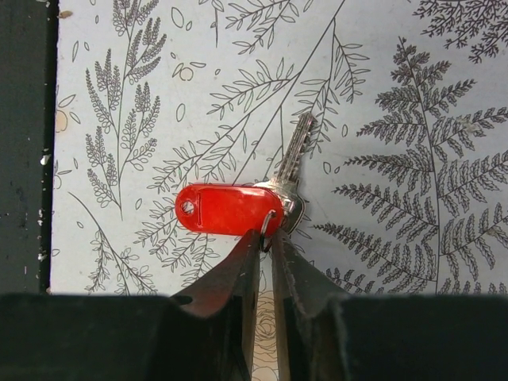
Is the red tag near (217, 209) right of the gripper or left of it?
left
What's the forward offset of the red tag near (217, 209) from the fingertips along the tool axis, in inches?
about 0.3 inches
